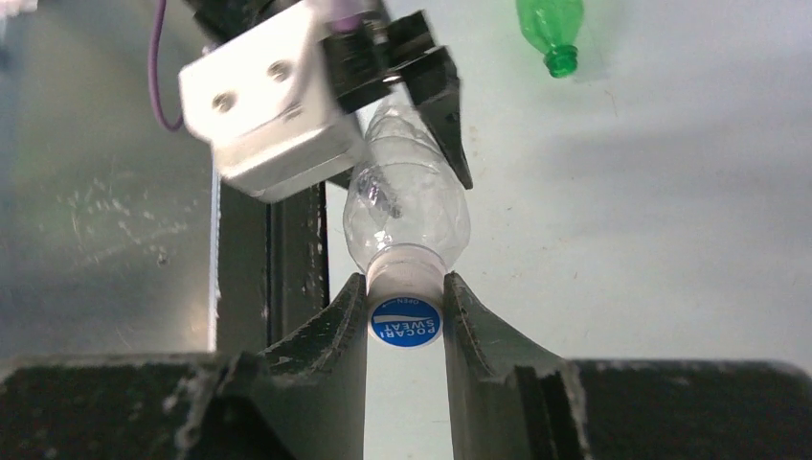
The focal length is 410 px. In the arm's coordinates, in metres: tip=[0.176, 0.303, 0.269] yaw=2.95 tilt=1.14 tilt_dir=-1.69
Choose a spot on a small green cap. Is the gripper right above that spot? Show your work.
Small green cap: at (562, 57)
Spot straight below the gripper: (407, 280)
Offset right in the image ≈ 0.114 m
Offset up in the image ≈ 0.237 m
Image right, in the arm's axes = (cos(yaw), sin(yaw)) = (cos(2.95), sin(2.95)) = (-0.982, 0.190)
Image up, in the arm's axes = (-sin(yaw), cos(yaw)) = (-0.190, -0.982)
Move = offset right × image right + offset up × image up = 0.114 × (-0.982, 0.190) + 0.237 × (-0.190, -0.982) = (-0.157, -0.211) m
Goal = tip + move = (0.176, 0.303) + (-0.157, -0.211) = (0.019, 0.092) m
Distance to move = √((-0.157)² + (-0.211)²) = 0.263 m
Lined up (within 0.02 m)? 0.263 ≥ 0.02, so no
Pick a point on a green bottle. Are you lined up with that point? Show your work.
Green bottle: at (551, 18)
Spot straight below the gripper: (407, 280)
Offset right in the image ≈ 0.105 m
Offset up in the image ≈ 0.273 m
Image right, in the arm's axes = (cos(yaw), sin(yaw)) = (cos(2.95), sin(2.95)) = (-0.982, 0.190)
Image up, in the arm's axes = (-sin(yaw), cos(yaw)) = (-0.190, -0.982)
Move = offset right × image right + offset up × image up = 0.105 × (-0.982, 0.190) + 0.273 × (-0.190, -0.982) = (-0.155, -0.248) m
Goal = tip + move = (0.176, 0.303) + (-0.155, -0.248) = (0.021, 0.055) m
Distance to move = √((-0.155)² + (-0.248)²) = 0.292 m
Lined up (within 0.02 m)? 0.292 ≥ 0.02, so no
